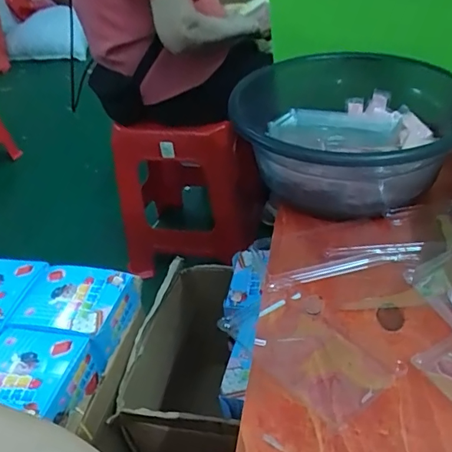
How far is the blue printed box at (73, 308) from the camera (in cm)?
84.2
